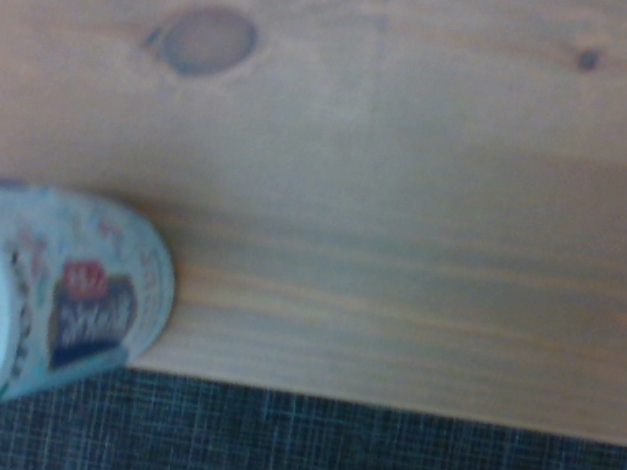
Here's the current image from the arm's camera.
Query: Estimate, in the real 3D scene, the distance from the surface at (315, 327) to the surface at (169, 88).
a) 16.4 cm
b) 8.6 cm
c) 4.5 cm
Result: b
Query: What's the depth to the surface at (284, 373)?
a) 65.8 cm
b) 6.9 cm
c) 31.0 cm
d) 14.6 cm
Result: c
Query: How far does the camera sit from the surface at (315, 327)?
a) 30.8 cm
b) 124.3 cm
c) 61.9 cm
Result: a
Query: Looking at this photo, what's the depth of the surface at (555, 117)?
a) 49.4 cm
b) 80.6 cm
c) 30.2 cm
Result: c
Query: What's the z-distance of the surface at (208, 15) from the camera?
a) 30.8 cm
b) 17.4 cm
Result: a
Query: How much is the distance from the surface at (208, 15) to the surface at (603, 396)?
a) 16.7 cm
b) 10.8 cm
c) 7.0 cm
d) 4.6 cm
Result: a
